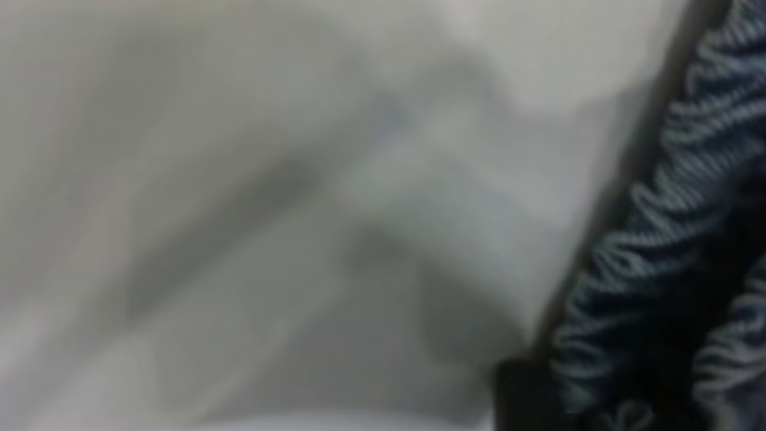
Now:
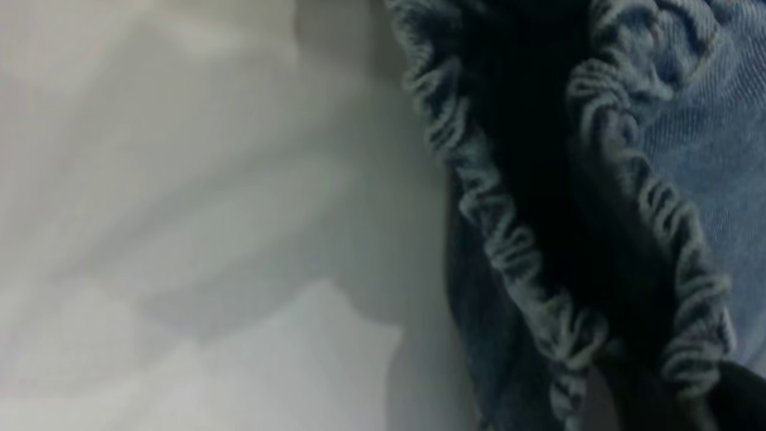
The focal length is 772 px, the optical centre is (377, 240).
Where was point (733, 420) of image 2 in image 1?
on the gripper
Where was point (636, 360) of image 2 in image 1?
moved
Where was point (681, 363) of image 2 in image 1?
moved
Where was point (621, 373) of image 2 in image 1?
on the gripper
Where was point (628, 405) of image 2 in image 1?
on the gripper
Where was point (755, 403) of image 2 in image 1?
on the gripper
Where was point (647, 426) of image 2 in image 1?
on the gripper
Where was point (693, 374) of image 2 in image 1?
on the gripper
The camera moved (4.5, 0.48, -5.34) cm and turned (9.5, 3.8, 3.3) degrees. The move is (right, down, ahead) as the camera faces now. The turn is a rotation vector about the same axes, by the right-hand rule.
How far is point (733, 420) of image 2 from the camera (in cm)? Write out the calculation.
Same point in image 1: it moves with the camera, so can't triangulate
Estimated depth: about 10.5 cm
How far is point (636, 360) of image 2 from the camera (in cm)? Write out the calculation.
Same point in image 1: it moved, so can't triangulate
Estimated depth: about 12.3 cm
